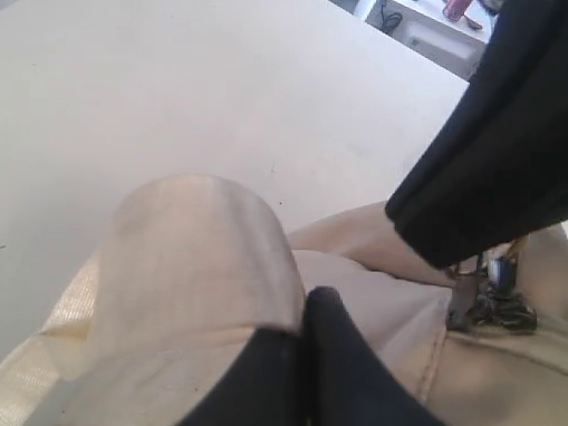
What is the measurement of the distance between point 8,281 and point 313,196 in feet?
0.727

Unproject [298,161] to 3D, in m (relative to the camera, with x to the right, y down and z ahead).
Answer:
(0.012, -0.043, 0.454)

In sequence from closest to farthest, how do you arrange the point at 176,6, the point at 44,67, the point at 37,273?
the point at 37,273
the point at 44,67
the point at 176,6

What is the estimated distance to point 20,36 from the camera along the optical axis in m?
0.416

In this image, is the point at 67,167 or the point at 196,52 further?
the point at 196,52

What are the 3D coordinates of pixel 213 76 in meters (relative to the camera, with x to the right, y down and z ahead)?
(-0.061, -0.118, 0.470)

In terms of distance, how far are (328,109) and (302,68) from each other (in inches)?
2.07

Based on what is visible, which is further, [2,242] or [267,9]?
[267,9]

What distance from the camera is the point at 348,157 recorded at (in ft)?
1.572

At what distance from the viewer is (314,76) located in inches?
20.53

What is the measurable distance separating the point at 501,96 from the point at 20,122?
1.143ft

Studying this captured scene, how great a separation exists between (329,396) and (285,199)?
0.352 metres

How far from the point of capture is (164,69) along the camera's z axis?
1.485 feet

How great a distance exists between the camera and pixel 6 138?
0.366 m

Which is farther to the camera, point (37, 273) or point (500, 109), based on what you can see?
point (37, 273)

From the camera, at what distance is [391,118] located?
1.735ft

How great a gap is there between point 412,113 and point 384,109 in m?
0.034

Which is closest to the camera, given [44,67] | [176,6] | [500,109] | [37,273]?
[500,109]

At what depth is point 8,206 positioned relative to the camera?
13.48 inches

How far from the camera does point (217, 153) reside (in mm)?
426

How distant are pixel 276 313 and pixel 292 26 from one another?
19.52 inches

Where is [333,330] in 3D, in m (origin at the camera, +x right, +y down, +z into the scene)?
(0.008, 0.020, 0.095)

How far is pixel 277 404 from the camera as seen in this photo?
2.97 inches
